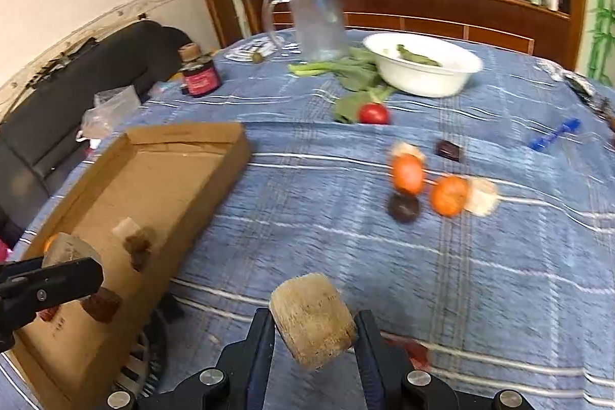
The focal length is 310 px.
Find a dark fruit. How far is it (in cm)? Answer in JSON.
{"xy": [404, 205], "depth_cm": 22.2}
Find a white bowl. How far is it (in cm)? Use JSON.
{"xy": [418, 79], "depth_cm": 31.5}
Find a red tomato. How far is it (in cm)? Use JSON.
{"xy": [373, 114], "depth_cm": 29.8}
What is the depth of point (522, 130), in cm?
28.2
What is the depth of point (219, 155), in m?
0.325
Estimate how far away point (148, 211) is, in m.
0.289
